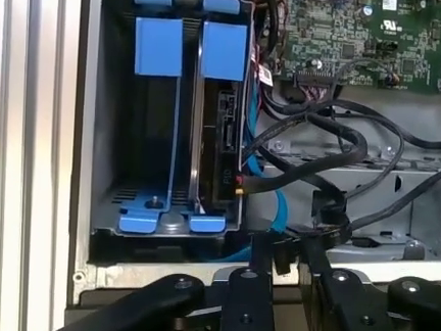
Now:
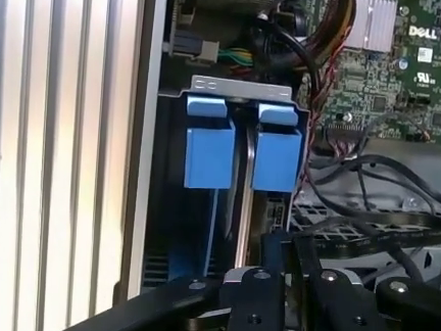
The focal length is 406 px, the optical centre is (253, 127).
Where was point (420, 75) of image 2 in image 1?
[386, 22]
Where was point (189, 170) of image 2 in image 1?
[139, 56]
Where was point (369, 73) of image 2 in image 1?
[335, 21]
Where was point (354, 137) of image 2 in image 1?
[325, 82]
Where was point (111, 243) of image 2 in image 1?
hidden
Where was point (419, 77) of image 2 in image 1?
[385, 24]
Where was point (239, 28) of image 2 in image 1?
out of view
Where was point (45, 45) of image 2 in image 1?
[24, 5]
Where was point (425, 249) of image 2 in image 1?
[394, 172]
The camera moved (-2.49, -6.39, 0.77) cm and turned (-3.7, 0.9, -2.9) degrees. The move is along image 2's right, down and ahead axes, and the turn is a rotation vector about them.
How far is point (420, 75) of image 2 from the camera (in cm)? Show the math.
In image 1: (386, 22)
Lens distortion: small
Without the rotation = (386, 22) rotated by (3.7, -0.9, 2.9) degrees = (387, 1)
Disparity in y = 1 - 75 = -74 px
Pixels from centre = 1 - 127 = -126 px
Depth = (focal length × move down - pixels from centre × move ahead) / disparity = (406 × (-6.39) - (-126) × 0.77) / (-74) = (-2594.34 - (-97.02)) / (-74) = -2497.32 / (-74) = 33.7 cm
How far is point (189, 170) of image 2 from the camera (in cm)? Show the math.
In image 1: (139, 56)
Lens distortion: small
Without the rotation = (139, 56) rotated by (3.7, -0.9, 2.9) degrees = (135, 22)
Disparity in y = 22 - 170 = -148 px
Pixels from centre = 22 - 127 = -105 px
Depth = (focal length × move down - pixels from centre × move ahead) / disparity = (406 × (-6.39) - (-105) × 0.77) / (-148) = (-2594.34 - (-80.85)) / (-148) = -2513.49 / (-148) = 17.0 cm
